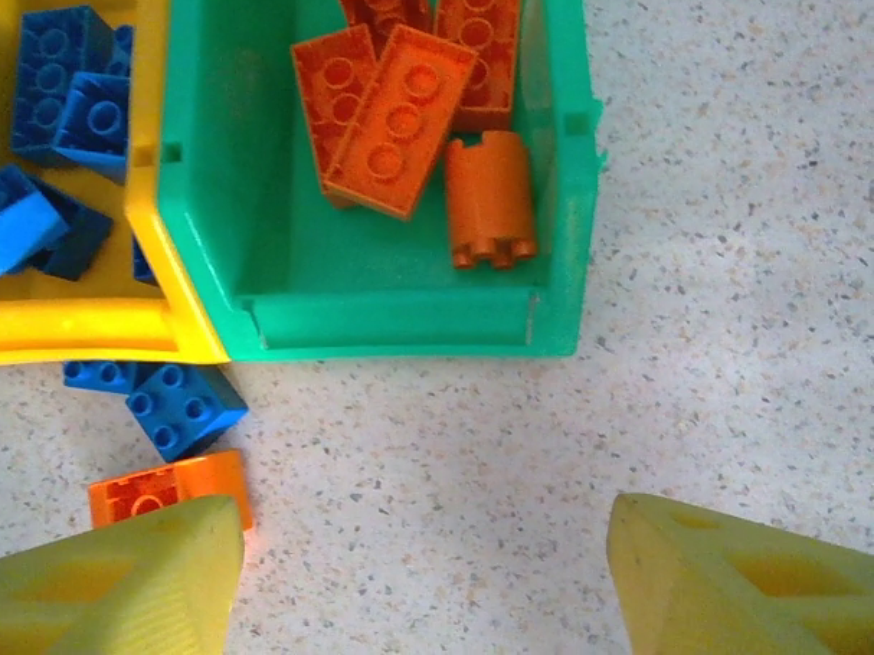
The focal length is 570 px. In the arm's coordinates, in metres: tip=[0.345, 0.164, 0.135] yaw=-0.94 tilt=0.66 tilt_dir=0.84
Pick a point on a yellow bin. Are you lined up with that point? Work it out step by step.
Yellow bin: pixel (30, 315)
Spot straight below the gripper: (474, 467)
Error right in the picture ≈ -0.154 m
Error up in the picture ≈ 0.055 m
Picture right, in the arm's axes = (cos(yaw), sin(yaw)) = (cos(-0.94), sin(-0.94)) = (0.590, -0.808)
Picture up, in the arm's axes = (-sin(yaw), cos(yaw)) = (0.808, 0.590)
Move = error right * picture right + error up * picture up = -0.154 * (0.590, -0.808) + 0.055 * (0.808, 0.590) = (-0.046, 0.157) m
Target = tip + move = (0.345, 0.164) + (-0.046, 0.157) = (0.299, 0.321) m
Length of the move = sqrt((-0.046)^2 + 0.157^2) = 0.164 m
Lined up (within 0.02 m)? 0.164 >= 0.02, so no
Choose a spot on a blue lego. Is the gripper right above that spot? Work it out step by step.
Blue lego: pixel (187, 403)
Spot straight below the gripper: (474, 467)
Error right in the picture ≈ -0.105 m
Error up in the picture ≈ 0.024 m
Picture right, in the arm's axes = (cos(yaw), sin(yaw)) = (cos(-0.94), sin(-0.94)) = (0.590, -0.808)
Picture up, in the arm's axes = (-sin(yaw), cos(yaw)) = (0.808, 0.590)
Move = error right * picture right + error up * picture up = -0.105 * (0.590, -0.808) + 0.024 * (0.808, 0.590) = (-0.043, 0.099) m
Target = tip + move = (0.345, 0.164) + (-0.043, 0.099) = (0.302, 0.263) m
Length of the move = sqrt((-0.043)^2 + 0.099^2) = 0.108 m
Lined up (within 0.02 m)? 0.108 >= 0.02, so no
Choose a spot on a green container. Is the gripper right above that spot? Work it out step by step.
Green container: pixel (295, 277)
Spot straight below the gripper: (474, 467)
Error right in the picture ≈ -0.070 m
Error up in the picture ≈ 0.076 m
Picture right, in the arm's axes = (cos(yaw), sin(yaw)) = (cos(-0.94), sin(-0.94)) = (0.590, -0.808)
Picture up, in the arm's axes = (-sin(yaw), cos(yaw)) = (0.808, 0.590)
Move = error right * picture right + error up * picture up = -0.070 * (0.590, -0.808) + 0.076 * (0.808, 0.590) = (0.020, 0.101) m
Target = tip + move = (0.345, 0.164) + (0.020, 0.101) = (0.365, 0.265) m
Length of the move = sqrt(0.020^2 + 0.101^2) = 0.103 m
Lined up (within 0.02 m)? 0.103 >= 0.02, so no
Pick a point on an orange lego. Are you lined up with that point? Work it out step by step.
Orange lego: pixel (389, 151)
Spot straight below the gripper: (474, 467)
Error right in the picture ≈ -0.024 m
Error up in the picture ≈ 0.110 m
Picture right, in the arm's axes = (cos(yaw), sin(yaw)) = (cos(-0.94), sin(-0.94)) = (0.590, -0.808)
Picture up, in the arm's axes = (-sin(yaw), cos(yaw)) = (0.808, 0.590)
Move = error right * picture right + error up * picture up = -0.024 * (0.590, -0.808) + 0.110 * (0.808, 0.590) = (0.075, 0.084) m
Target = tip + move = (0.345, 0.164) + (0.075, 0.084) = (0.420, 0.248) m
Length of the move = sqrt(0.075^2 + 0.084^2) = 0.113 m
Lined up (within 0.02 m)? 0.113 >= 0.02, so no
